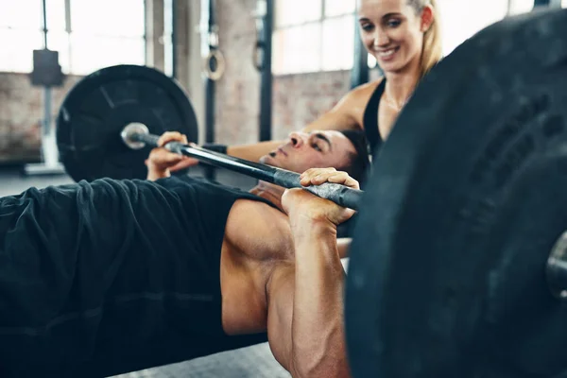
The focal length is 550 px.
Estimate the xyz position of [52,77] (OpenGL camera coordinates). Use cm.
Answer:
(-227, 110, -544)

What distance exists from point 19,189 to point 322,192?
4588mm

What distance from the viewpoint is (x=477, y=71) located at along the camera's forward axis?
61 cm

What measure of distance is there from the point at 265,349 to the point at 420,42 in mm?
1264

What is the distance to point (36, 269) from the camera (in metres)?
1.23

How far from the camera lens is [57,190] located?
55.2 inches

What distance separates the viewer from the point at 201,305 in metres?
1.42

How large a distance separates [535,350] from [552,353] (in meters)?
0.03

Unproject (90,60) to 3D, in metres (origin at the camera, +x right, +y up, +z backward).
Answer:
(-2.46, 1.63, -7.04)

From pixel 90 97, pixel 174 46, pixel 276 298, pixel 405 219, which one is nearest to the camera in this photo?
pixel 405 219

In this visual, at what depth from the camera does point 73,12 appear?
6.77 metres

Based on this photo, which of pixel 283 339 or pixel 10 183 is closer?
pixel 283 339

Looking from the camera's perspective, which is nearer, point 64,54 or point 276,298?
point 276,298

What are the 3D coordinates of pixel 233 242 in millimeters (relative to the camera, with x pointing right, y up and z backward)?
(-133, -143, -1479)

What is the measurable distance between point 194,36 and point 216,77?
2387mm

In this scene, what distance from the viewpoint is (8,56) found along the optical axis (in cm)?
659

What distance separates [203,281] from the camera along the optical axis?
1.42 meters

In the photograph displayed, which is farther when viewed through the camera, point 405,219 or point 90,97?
point 90,97

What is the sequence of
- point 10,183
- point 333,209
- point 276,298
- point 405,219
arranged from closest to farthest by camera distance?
point 405,219 → point 333,209 → point 276,298 → point 10,183

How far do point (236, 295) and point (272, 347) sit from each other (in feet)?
0.67

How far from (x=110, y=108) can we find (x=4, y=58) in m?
4.87

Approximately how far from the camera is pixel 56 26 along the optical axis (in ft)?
22.1

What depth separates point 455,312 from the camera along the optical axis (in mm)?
659
